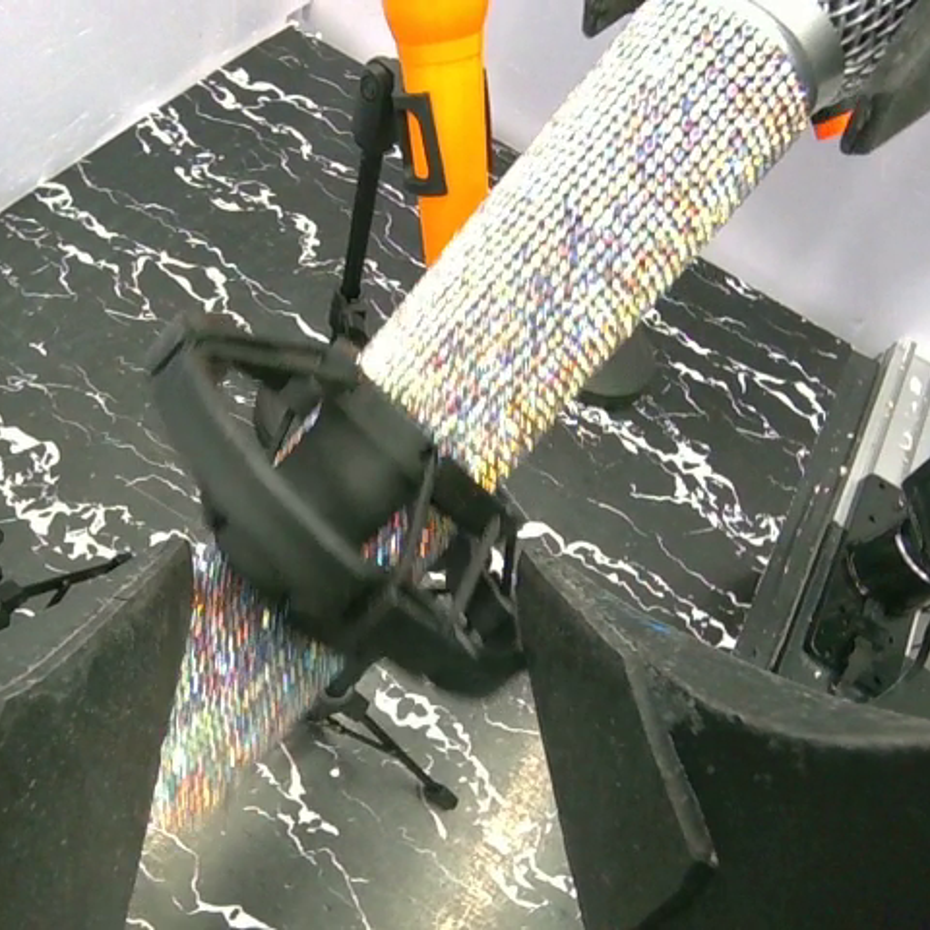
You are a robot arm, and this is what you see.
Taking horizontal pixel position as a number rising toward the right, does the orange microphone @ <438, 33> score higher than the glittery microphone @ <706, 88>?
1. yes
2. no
2
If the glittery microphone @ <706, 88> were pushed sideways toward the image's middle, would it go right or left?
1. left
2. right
1
